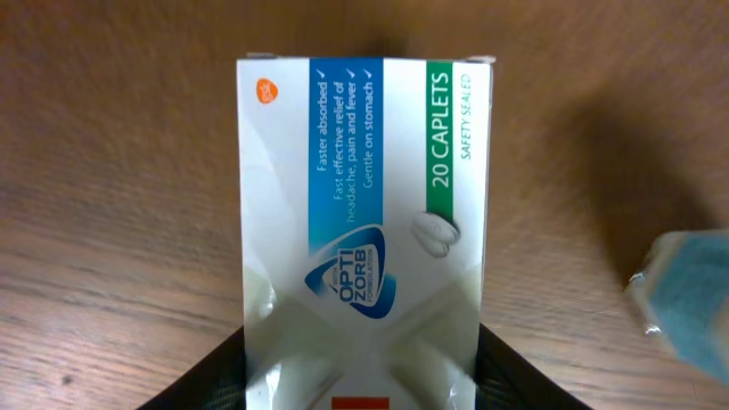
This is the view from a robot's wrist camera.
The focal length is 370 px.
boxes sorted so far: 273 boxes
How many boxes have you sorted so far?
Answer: I have sorted 273 boxes so far.
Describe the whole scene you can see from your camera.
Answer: A mostly white medicine carton with blue and green printed bands is in front of the camera, with black gripper fingers on both sides of its lower part. Behind it is a brown, wood-look surface. A blurry blue and white object is partly visible at the right edge.
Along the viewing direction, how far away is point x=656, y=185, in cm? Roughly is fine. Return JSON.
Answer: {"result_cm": 12}
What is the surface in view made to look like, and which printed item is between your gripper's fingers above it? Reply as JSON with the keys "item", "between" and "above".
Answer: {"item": "medicine box", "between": "black gripper fingers", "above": "brown wood-look surface"}
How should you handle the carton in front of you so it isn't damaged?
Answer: Hold it by its sides with a light, even grip so the thin cardboard isn't crushed.
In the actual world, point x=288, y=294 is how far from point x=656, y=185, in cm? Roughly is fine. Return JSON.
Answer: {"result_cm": 12}
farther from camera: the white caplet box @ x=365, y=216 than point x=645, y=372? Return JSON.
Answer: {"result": false}
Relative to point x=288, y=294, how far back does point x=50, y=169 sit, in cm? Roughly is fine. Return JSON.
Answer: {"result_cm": 4}
